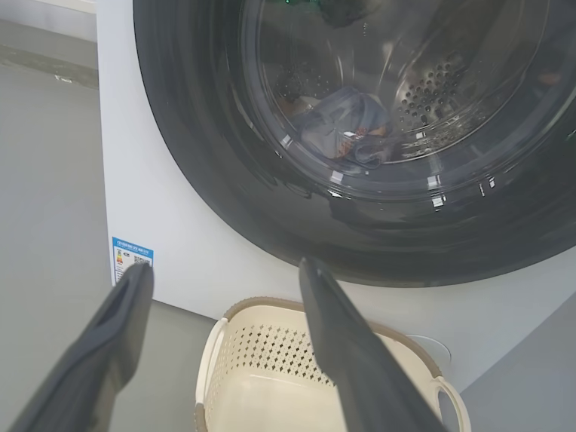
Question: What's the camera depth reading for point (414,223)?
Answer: 39.1 cm

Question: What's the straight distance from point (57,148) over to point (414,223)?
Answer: 79.6 cm

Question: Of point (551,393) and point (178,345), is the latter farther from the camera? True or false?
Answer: false

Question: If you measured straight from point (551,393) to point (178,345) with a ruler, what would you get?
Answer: 61.4 cm

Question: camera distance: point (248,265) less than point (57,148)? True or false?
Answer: true

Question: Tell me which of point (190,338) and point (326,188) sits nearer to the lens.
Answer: point (326,188)

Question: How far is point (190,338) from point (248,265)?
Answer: 17.3 cm

